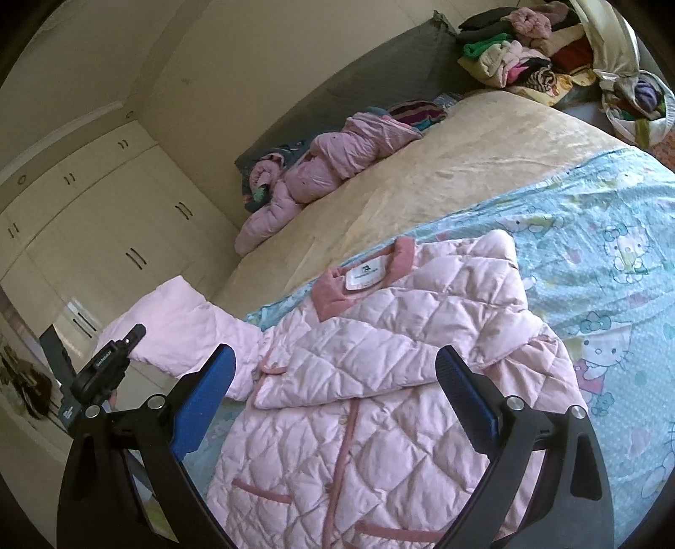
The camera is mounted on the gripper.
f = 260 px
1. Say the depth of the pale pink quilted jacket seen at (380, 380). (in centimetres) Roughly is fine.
Close to 30 cm.
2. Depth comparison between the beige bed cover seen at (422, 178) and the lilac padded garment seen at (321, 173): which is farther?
The lilac padded garment, I'd say.
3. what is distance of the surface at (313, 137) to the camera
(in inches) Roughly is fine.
The depth is 68 in.
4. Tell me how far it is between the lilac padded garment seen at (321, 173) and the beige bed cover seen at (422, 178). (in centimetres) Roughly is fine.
Somewhere around 73 cm.
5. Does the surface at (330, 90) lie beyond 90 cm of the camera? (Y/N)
Y
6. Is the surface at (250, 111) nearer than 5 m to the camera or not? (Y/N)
Y
